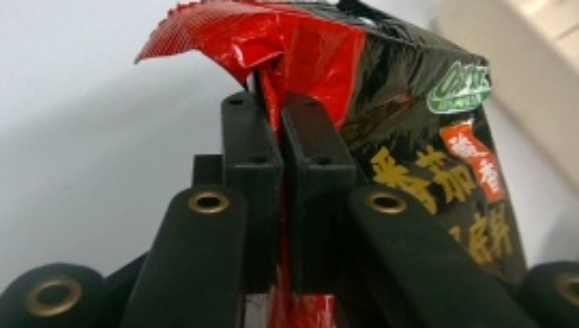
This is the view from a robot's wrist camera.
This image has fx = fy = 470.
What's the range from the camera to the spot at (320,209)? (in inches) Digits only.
3.3
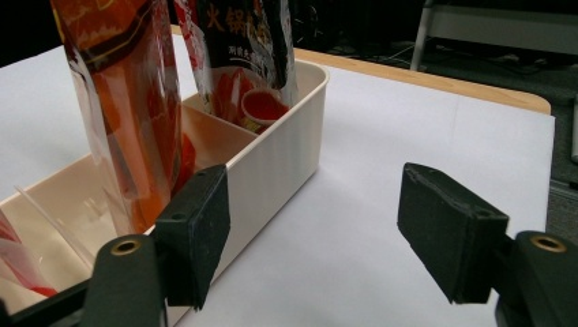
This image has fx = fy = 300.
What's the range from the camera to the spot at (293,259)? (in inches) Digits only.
8.3
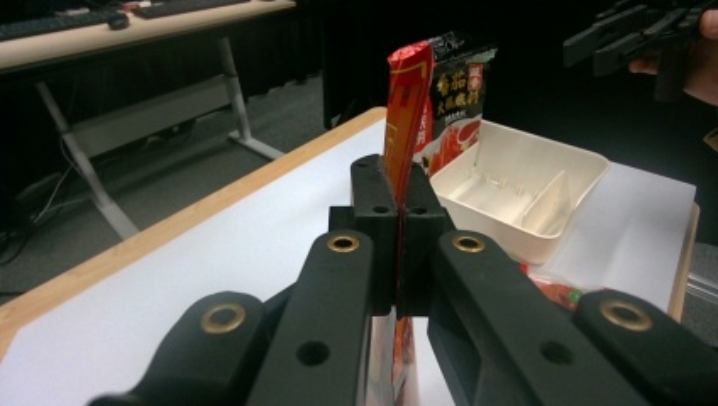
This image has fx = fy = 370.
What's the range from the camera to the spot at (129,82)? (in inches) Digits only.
73.9
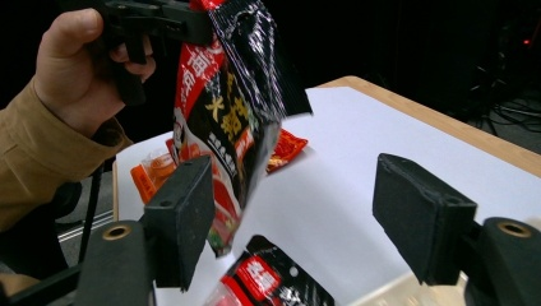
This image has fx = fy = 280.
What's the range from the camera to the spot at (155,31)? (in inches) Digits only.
8.5
